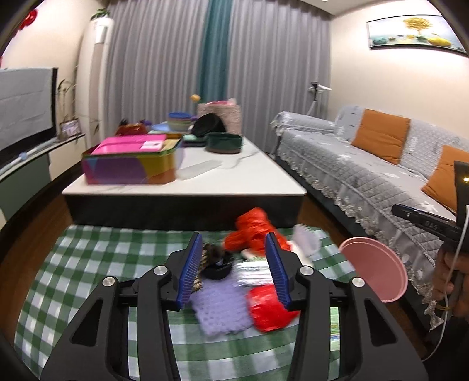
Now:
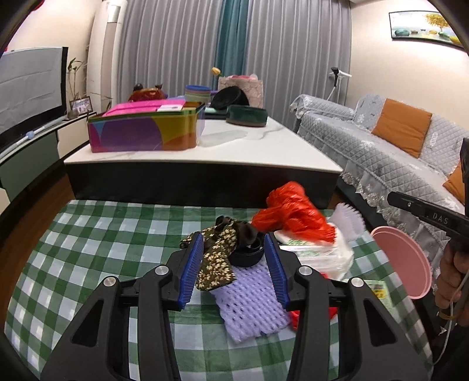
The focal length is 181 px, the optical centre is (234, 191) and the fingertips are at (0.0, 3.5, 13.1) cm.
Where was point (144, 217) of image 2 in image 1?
[135, 241]
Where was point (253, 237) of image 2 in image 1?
[219, 256]
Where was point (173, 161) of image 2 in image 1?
[156, 195]
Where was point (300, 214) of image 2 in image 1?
[260, 236]
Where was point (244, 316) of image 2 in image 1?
[214, 317]
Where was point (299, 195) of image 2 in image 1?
[261, 219]
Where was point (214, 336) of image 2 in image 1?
[193, 333]
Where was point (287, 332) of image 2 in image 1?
[252, 330]
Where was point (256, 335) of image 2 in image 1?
[224, 332]
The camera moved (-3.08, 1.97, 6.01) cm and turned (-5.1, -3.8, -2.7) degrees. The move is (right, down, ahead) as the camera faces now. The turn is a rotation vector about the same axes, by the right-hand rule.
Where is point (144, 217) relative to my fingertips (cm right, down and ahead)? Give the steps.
In image 1: (135, 241)
Lens distortion: too large to triangulate
Depth ≈ 29.8 cm
Right of the camera ≈ -16.5 cm
Down from the camera ≈ 4.8 cm
From the fingertips = (right, down, depth) - fingertips = (-16.5, 4.8, 29.8) - (0.0, 3.5, 13.1) = (-16.5, 1.3, 16.7) cm
Would closing now pinch that exact spot? no
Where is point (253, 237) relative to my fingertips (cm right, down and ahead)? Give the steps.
In image 1: (219, 256)
Lens distortion: too large to triangulate
Depth ≈ 21.2 cm
Right of the camera = (x - centre x) · depth / focal length = (253 - 234) · 21.2 / 181 = 2.2 cm
Down from the camera = (y - centre y) · depth / focal length = (237 - 191) · 21.2 / 181 = 5.4 cm
From the fingertips = (right, down, depth) - fingertips = (2.2, 5.4, 21.2) - (0.0, 3.5, 13.1) = (2.2, 1.9, 8.1) cm
Would closing now pinch that exact spot? no
